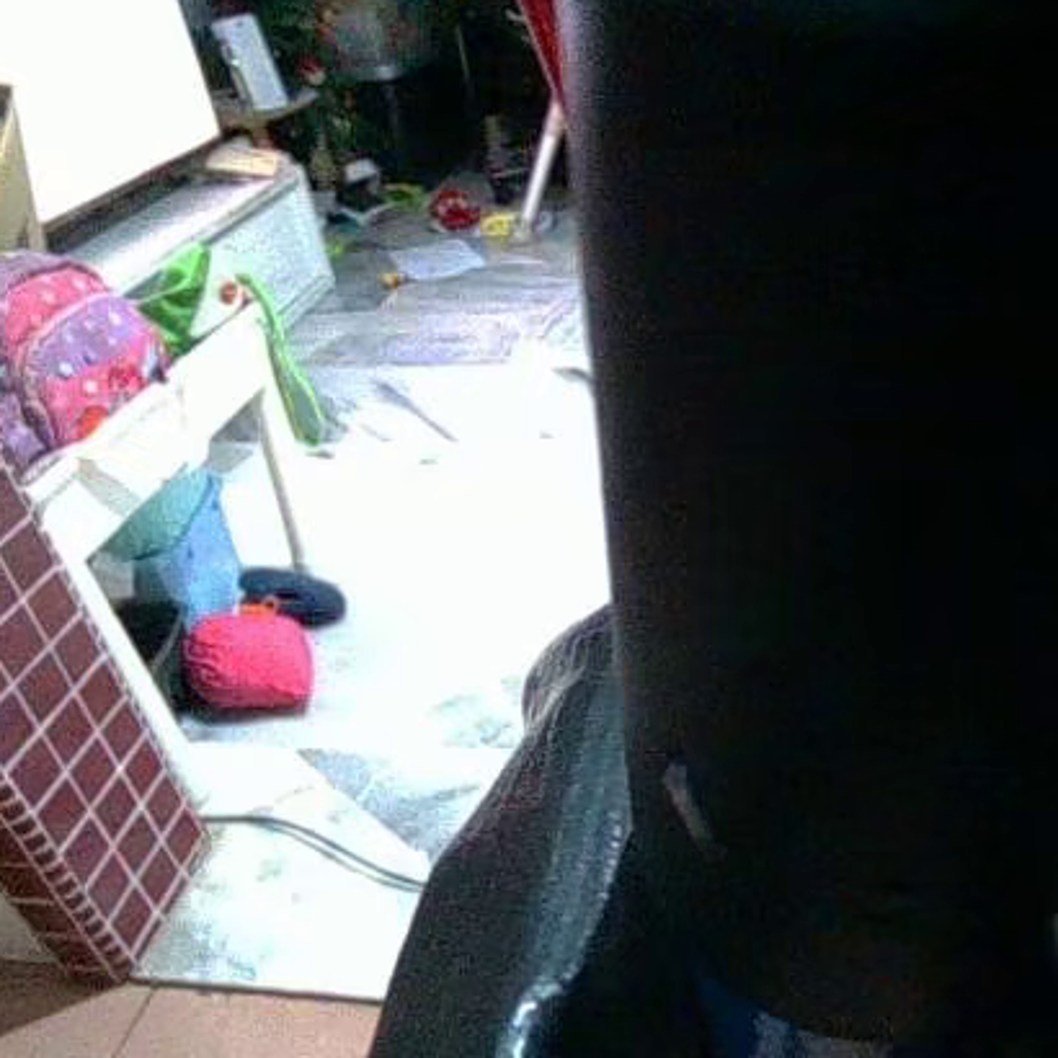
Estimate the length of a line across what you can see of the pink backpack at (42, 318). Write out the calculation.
True span ~ 17.9 cm
Edges: (10, 254), (95, 424)
Apparent span = sqrt((95 - 10)**2 + (424 - 254)**2) = 190 px
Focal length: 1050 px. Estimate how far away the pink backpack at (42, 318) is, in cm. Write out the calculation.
Depth = focal length * true span / apparent span = 1050 * 17.9 / 190 = 98.9 cm
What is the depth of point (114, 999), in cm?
97.3
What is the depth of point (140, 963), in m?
0.994
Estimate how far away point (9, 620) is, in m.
0.846
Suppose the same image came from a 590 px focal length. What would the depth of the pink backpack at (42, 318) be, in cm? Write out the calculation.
Depth = focal length * true span / apparent span = 590 * 17.9 / 190 = 55.6 cm
